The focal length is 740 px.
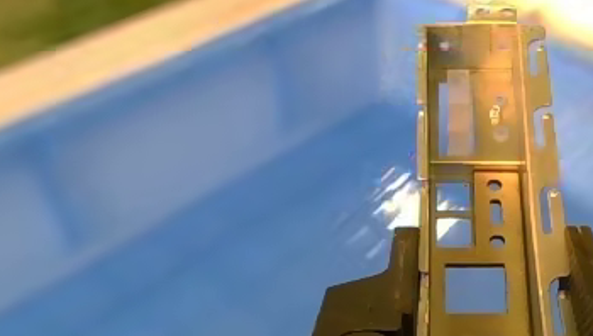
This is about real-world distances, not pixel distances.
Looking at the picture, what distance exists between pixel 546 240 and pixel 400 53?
282 mm

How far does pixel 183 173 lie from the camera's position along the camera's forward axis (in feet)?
1.21

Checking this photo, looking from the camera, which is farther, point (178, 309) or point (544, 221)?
point (178, 309)

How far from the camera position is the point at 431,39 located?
19.8 cm

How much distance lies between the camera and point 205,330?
0.31 meters

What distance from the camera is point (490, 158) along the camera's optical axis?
0.18 m

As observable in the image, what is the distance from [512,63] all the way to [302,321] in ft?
0.51

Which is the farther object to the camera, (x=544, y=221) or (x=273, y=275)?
(x=273, y=275)

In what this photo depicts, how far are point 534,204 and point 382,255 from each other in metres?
0.17

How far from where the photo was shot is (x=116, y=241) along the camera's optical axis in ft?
1.17

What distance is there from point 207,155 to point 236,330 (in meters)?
0.10

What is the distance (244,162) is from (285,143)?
0.03 metres

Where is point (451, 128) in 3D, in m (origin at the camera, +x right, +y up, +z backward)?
(0.039, 0.010, -0.185)

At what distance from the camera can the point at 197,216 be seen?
0.36 metres

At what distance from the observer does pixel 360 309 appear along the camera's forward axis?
13.1 cm

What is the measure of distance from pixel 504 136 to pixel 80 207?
22.0cm

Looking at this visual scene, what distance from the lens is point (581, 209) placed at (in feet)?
1.12

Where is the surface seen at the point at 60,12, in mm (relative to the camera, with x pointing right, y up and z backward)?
(-633, 421, -2281)

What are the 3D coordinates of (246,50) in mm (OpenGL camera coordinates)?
(-21, 55, -371)

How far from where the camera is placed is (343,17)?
405mm
